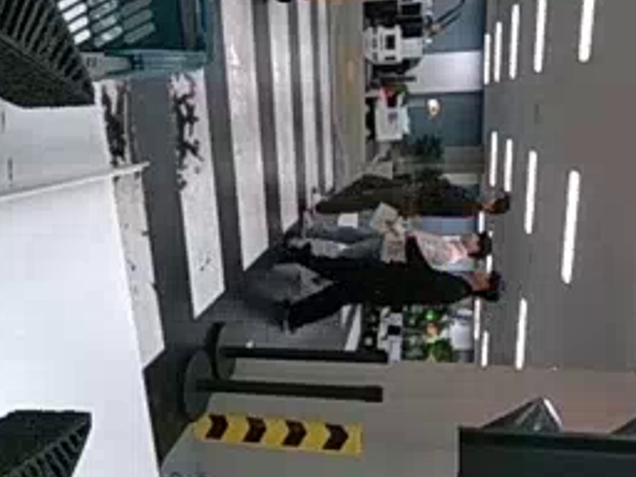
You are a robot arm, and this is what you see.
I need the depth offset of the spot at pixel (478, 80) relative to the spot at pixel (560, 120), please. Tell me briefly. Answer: Depth difference is 4.23 m.
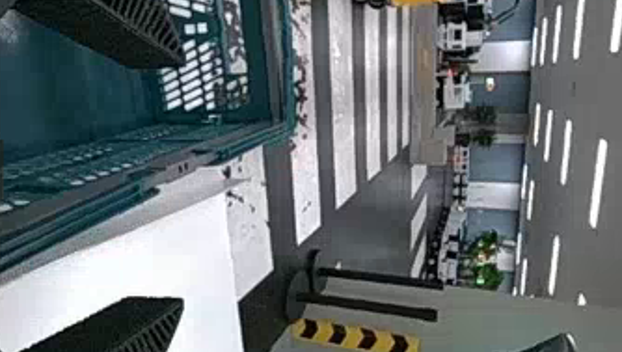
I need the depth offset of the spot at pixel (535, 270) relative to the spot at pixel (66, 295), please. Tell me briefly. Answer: Depth difference is 9.14 m.
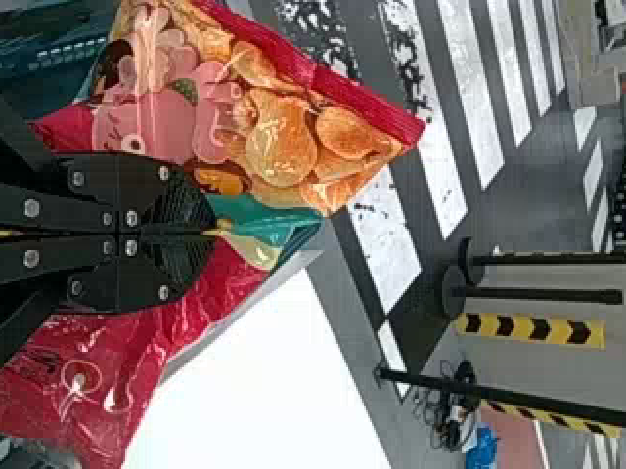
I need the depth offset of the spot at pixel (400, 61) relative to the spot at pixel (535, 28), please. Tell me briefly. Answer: Depth difference is -1.96 m.
